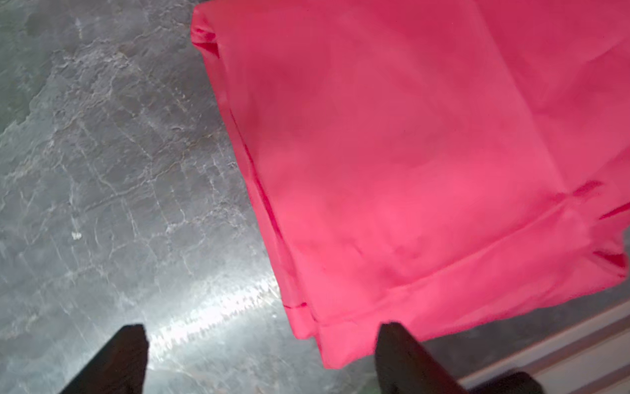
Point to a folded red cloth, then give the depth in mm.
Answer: (x=457, y=121), 188 millimetres
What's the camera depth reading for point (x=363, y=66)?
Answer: ~173 millimetres
